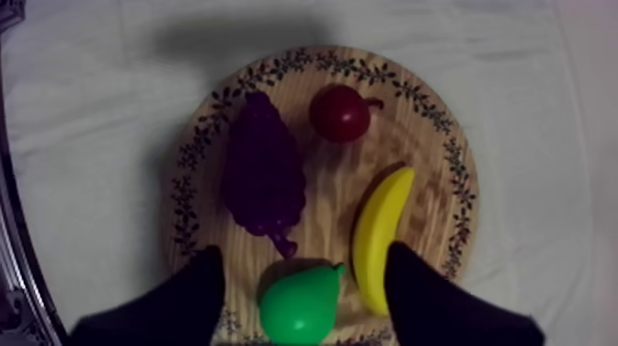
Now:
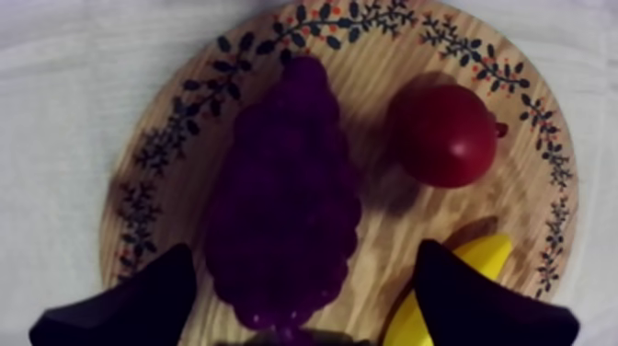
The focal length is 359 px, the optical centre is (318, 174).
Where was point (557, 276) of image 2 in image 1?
[474, 196]
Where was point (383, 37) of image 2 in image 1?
[296, 73]
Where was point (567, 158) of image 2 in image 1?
[444, 112]
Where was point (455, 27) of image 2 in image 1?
[336, 56]
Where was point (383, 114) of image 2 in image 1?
[306, 114]
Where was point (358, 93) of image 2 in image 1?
[290, 105]
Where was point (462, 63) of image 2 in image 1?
[345, 75]
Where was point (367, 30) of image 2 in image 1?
[286, 72]
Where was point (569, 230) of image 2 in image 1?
[468, 160]
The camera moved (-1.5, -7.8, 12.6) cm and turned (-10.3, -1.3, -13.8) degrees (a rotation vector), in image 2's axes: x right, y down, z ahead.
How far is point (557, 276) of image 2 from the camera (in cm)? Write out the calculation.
Match in image 1: (474, 196)
Lens distortion: too large to triangulate
Estimated depth: about 22.2 cm
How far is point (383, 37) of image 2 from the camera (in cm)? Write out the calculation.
Match in image 1: (296, 73)
Lens distortion: too large to triangulate
Estimated depth: about 15.8 cm
